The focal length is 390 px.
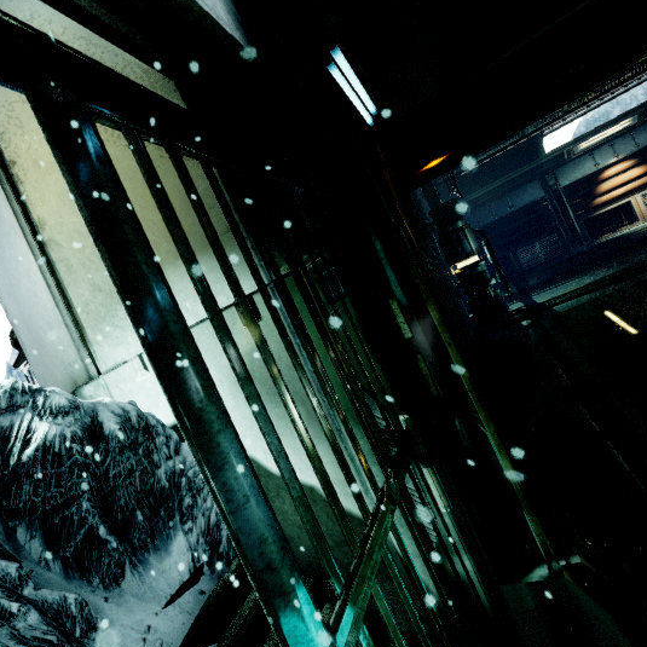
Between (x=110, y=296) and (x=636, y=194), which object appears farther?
(x=636, y=194)

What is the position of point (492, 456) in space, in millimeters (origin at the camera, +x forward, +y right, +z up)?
(2080, 915, -725)

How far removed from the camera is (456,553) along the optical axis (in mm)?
1952

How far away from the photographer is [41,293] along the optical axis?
3.18 m

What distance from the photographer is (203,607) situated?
6.87ft

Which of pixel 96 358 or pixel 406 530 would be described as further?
pixel 96 358

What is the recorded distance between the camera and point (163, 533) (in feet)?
7.36

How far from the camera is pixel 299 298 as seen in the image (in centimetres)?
223

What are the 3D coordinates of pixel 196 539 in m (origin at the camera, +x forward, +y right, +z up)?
(2.34, -0.78, -1.33)

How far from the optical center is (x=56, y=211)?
2788 millimetres

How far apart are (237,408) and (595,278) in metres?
9.60

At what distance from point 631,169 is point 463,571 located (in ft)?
46.5

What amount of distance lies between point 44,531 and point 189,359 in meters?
1.61

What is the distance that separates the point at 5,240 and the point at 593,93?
508 inches

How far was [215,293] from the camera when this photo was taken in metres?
2.42

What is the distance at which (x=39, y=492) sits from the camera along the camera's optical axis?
1.80 m

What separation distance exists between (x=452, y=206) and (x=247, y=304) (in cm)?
880

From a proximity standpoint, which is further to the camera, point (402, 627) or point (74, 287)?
point (74, 287)

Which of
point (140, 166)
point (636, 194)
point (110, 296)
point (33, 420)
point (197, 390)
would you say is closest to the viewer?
point (197, 390)

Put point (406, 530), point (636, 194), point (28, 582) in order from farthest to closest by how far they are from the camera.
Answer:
point (636, 194) → point (406, 530) → point (28, 582)

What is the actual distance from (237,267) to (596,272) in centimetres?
1048

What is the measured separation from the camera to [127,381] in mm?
2798

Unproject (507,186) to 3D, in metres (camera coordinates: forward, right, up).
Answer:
(12.73, 5.96, 4.42)
